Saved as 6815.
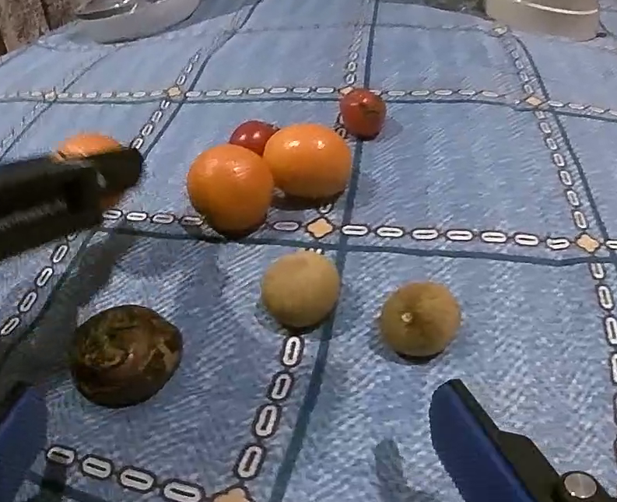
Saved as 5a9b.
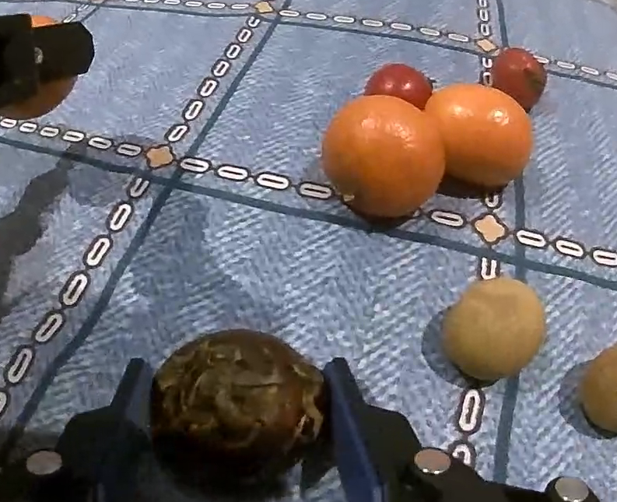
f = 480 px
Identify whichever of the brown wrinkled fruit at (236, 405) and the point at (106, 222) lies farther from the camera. The point at (106, 222).
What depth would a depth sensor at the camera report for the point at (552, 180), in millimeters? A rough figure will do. 172 mm.
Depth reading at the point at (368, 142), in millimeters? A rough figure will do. 139 mm.
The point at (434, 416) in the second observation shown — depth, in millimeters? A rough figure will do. 120 mm.
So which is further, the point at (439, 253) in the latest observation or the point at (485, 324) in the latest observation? The point at (439, 253) in the latest observation.
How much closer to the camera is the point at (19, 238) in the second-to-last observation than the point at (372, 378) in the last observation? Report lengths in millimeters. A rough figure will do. 26 mm.
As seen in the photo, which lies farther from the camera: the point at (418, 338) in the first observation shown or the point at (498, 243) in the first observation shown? The point at (498, 243) in the first observation shown.
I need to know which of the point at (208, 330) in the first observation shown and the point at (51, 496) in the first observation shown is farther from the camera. The point at (208, 330) in the first observation shown.
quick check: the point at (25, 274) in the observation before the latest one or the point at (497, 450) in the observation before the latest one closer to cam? The point at (497, 450) in the observation before the latest one.
